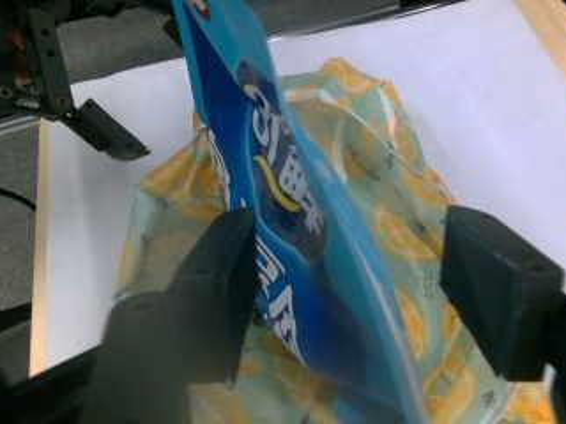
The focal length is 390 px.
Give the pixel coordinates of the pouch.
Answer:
(285,202)

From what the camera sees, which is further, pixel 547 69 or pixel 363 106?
pixel 547 69

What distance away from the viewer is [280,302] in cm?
15.0

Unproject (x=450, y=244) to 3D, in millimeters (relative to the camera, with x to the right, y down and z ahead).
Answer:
(41, 8, 90)

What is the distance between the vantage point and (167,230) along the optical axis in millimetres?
239

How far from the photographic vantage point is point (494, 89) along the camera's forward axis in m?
0.356

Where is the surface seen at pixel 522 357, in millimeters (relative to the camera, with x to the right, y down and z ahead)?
(45, 28, 69)

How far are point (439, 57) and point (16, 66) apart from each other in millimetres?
351

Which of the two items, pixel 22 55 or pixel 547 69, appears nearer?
pixel 22 55

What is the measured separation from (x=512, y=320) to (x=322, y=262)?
2.08 inches

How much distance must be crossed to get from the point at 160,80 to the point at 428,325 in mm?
346

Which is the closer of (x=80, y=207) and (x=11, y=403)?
(x=11, y=403)

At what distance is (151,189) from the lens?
9.48 inches

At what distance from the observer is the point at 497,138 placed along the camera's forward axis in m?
0.335

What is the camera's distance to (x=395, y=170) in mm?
224

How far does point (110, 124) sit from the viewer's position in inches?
8.30

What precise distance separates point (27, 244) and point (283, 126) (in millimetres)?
1255

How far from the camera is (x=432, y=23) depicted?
1.302 feet
